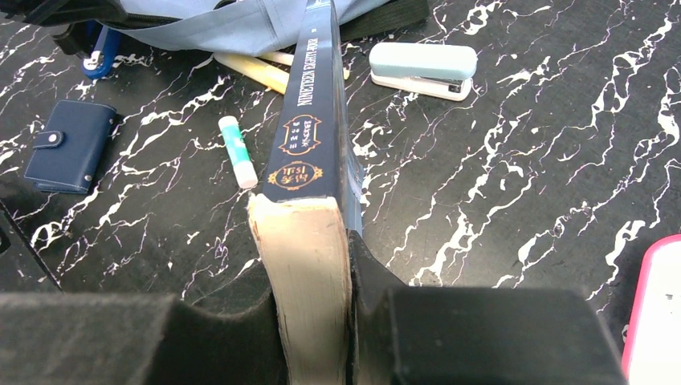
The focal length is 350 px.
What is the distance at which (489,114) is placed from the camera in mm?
357

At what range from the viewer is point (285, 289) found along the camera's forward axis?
0.08 metres

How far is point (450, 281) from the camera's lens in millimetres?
313

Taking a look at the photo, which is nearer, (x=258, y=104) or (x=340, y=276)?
(x=340, y=276)

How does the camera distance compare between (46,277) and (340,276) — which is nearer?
(340,276)

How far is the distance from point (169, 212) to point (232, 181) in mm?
75

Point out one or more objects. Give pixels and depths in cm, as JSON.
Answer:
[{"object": "pale green stapler", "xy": [422, 62], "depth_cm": 33.4}, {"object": "small dark-blue pouch", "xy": [69, 144], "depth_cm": 38.9}, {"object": "dark blue book", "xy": [313, 104], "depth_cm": 9.9}, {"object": "glue stick", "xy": [238, 151], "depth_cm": 35.9}]

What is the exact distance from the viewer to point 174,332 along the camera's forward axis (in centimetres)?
4.0

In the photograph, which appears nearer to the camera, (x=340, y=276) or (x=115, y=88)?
(x=340, y=276)

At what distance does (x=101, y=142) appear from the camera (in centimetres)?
39.5

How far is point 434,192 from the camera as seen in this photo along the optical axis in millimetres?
340

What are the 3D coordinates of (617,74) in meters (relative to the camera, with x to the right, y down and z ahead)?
(0.285, -0.126, 0.354)

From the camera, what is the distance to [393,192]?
34.5 cm

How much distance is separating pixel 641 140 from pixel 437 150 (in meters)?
0.19

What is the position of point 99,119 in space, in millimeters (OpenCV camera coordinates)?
(-279, -88, 397)

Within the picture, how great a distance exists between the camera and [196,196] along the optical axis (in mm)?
370

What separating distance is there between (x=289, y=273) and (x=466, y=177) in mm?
300
